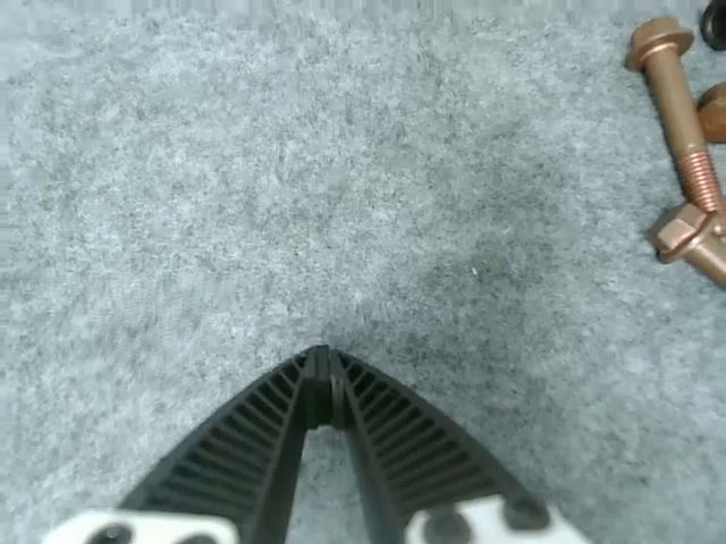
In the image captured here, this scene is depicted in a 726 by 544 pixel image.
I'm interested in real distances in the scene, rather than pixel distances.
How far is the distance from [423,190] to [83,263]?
113mm

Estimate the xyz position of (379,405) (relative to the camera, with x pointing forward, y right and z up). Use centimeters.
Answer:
(10.7, 0.4, -2.8)

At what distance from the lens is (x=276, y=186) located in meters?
0.173

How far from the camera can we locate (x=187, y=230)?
169 millimetres

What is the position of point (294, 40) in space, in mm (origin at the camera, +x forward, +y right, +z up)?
(192, -25, 87)

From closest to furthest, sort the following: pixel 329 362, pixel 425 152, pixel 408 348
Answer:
pixel 329 362 < pixel 408 348 < pixel 425 152

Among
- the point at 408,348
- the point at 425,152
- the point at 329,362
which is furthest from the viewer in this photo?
the point at 425,152

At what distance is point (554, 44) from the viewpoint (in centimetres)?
18.8

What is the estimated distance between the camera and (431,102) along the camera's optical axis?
18.2cm

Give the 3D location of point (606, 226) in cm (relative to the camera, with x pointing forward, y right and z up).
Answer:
(16.6, 7.9, 1.5)

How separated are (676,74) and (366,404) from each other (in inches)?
5.92

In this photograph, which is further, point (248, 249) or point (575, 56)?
point (575, 56)

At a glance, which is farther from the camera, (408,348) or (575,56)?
(575,56)

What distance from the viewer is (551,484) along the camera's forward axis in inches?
5.61

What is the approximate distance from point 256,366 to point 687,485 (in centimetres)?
12.6

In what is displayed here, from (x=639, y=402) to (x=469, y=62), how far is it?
0.127 metres

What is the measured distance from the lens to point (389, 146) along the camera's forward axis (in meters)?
0.176

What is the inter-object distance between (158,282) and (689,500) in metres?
0.167

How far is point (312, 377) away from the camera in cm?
11.8

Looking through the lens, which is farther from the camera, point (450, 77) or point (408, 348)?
point (450, 77)

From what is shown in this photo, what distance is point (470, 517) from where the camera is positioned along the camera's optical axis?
72 mm

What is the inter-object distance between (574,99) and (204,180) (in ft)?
0.432

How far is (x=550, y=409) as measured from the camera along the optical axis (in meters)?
0.149
